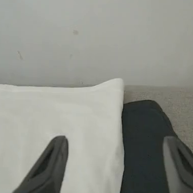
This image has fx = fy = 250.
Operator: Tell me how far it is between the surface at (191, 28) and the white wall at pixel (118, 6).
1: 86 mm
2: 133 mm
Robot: 2: 133 mm
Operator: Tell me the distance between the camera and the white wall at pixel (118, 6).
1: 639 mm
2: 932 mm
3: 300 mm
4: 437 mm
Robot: 4: 437 mm
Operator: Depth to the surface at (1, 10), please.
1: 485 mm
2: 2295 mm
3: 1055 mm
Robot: 1: 485 mm
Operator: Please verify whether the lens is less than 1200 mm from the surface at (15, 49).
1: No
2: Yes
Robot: 2: Yes
